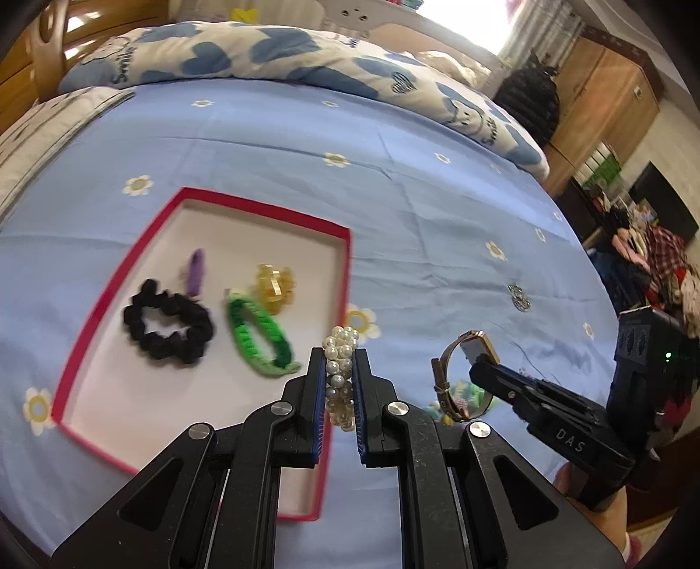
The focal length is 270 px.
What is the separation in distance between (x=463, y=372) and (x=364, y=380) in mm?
224

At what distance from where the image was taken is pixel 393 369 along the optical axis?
245 mm

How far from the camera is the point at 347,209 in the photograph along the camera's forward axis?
1.185 feet

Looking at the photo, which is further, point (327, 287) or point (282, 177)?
point (282, 177)

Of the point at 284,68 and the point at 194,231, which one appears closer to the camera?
the point at 194,231

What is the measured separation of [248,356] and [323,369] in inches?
4.81

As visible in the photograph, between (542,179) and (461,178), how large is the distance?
2.862 feet

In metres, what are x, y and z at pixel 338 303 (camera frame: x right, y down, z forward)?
(0.001, 0.014, 0.263)

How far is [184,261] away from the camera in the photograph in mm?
244

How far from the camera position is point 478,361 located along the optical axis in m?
0.181

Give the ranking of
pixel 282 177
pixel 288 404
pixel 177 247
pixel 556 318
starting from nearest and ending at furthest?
pixel 288 404
pixel 177 247
pixel 282 177
pixel 556 318

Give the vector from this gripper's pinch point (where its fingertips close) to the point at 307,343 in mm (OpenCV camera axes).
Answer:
(-26, 14, 106)

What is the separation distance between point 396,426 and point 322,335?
7.04 inches

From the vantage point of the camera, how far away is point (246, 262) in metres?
0.267

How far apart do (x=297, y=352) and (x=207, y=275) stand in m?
0.116

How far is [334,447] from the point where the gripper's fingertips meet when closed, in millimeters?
107

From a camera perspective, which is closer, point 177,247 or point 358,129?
point 177,247

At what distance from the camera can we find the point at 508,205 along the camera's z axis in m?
0.593

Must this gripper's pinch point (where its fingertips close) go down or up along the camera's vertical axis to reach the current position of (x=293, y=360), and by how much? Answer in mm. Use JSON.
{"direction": "down", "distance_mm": 25}

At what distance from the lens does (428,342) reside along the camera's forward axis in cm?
27.6

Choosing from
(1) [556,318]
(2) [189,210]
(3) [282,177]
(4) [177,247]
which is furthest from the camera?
(1) [556,318]

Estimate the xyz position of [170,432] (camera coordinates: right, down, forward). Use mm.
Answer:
(-125, 108, 152)

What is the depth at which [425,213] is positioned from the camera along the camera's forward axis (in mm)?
413

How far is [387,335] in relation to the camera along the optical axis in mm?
266

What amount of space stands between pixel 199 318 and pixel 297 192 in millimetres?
225

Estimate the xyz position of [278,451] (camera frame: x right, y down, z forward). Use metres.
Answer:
(-0.016, 0.044, 0.063)

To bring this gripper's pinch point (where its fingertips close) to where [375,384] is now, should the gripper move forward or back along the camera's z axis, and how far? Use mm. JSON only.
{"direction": "back", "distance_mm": 39}
